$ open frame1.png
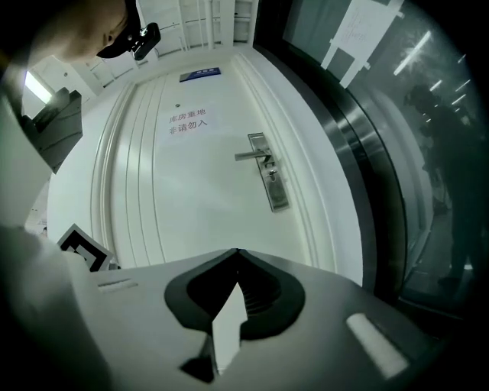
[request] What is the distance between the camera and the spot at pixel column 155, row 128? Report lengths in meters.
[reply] 0.461 m
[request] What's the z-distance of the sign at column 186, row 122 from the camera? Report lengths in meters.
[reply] 0.469 m
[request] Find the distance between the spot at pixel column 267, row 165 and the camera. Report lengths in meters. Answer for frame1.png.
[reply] 0.433 m
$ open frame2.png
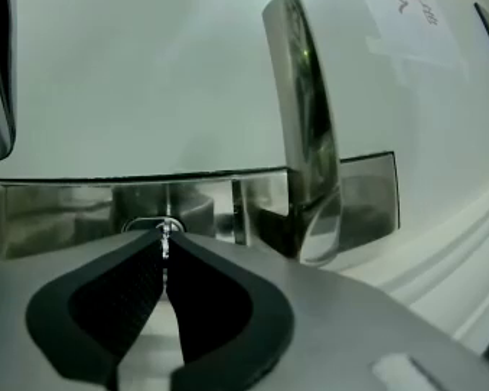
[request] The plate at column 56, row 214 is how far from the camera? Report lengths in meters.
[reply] 0.115 m
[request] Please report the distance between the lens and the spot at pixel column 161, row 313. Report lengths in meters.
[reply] 0.136 m
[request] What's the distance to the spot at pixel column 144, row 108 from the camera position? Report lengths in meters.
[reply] 0.133 m
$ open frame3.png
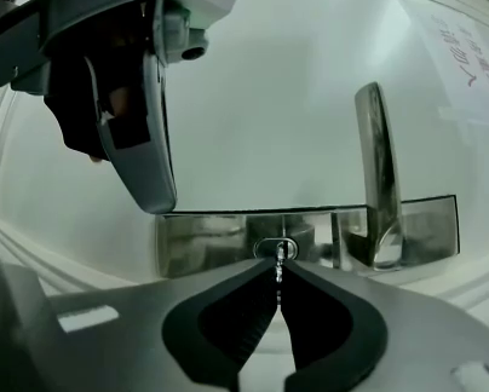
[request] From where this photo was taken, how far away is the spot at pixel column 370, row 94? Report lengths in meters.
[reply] 0.092 m
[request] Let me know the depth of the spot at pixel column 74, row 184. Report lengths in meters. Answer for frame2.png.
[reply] 0.120 m
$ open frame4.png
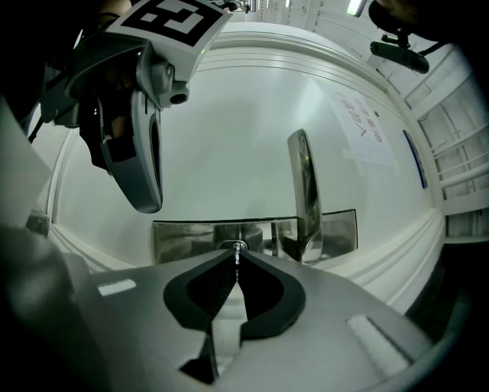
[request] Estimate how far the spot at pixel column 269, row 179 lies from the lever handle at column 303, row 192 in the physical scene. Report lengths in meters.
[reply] 0.081 m
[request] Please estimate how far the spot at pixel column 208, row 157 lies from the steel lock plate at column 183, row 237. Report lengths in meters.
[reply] 0.129 m
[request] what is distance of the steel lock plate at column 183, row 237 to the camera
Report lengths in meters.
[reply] 0.148 m
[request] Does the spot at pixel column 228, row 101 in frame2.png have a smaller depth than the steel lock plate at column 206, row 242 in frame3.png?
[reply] yes
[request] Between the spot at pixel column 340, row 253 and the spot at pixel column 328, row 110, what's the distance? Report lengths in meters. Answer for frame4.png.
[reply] 0.307 m
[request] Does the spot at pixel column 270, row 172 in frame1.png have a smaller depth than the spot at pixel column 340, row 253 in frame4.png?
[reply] no
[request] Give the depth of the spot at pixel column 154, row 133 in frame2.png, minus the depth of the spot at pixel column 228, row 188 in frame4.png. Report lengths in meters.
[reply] -0.032 m
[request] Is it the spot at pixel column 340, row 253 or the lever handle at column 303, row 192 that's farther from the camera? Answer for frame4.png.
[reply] the spot at pixel column 340, row 253
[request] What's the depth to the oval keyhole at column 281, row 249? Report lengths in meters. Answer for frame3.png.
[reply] 0.163 m
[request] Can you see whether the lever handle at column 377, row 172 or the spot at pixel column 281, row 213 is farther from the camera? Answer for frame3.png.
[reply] the spot at pixel column 281, row 213
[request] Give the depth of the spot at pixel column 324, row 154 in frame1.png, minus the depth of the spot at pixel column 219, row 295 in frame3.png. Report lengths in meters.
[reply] 0.363 m
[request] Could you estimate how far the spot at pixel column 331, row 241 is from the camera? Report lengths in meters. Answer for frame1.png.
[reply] 0.348 m
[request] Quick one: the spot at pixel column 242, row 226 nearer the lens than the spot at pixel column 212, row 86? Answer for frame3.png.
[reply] yes
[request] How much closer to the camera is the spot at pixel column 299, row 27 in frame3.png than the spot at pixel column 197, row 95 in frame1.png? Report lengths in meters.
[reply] 0.330 m
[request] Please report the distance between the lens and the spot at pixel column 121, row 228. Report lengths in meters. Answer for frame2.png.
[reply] 0.130 m
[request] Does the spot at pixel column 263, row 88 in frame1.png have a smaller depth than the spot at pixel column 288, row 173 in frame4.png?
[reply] no
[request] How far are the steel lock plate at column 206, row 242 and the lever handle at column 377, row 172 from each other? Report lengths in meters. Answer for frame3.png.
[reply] 0.161 m
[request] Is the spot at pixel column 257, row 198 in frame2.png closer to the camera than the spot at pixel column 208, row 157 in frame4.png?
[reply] yes
